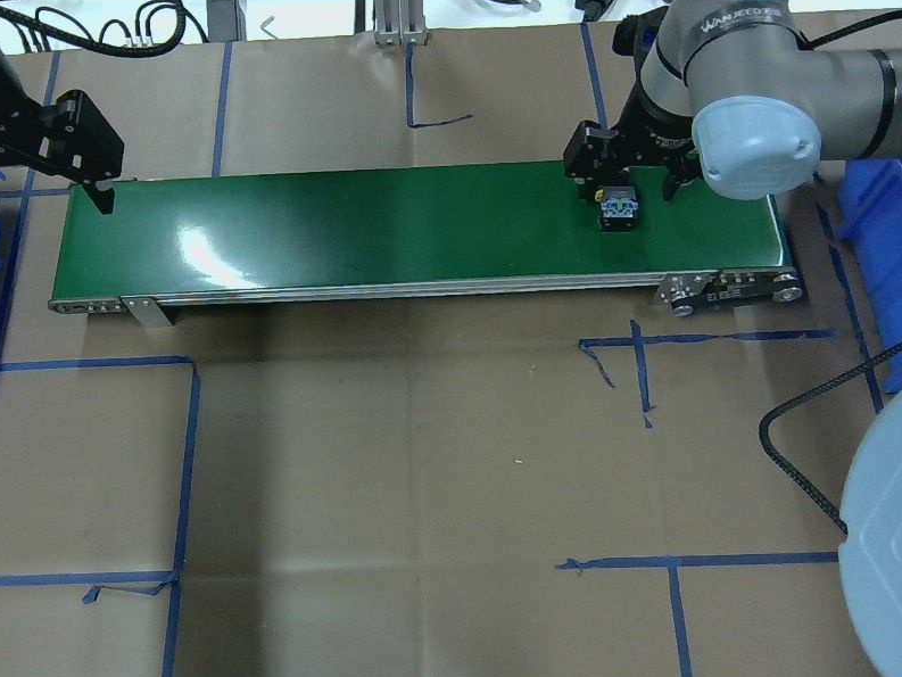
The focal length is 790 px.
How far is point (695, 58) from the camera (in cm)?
57.0
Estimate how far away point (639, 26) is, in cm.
71.6
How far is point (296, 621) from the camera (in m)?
0.773
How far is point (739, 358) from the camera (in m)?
0.862
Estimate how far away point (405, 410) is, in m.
0.856
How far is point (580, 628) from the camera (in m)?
0.757
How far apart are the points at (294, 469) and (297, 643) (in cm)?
17.3
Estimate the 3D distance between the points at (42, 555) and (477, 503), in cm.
44.5
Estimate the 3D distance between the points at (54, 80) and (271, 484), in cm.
66.6
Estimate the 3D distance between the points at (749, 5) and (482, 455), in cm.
46.9
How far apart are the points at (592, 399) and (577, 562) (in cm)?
17.6
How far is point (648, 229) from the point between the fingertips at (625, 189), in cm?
5.1
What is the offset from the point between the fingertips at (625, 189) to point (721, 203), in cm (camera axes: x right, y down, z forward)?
11.0, 1.1, 1.7
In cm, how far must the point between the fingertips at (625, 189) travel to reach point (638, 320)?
14.5
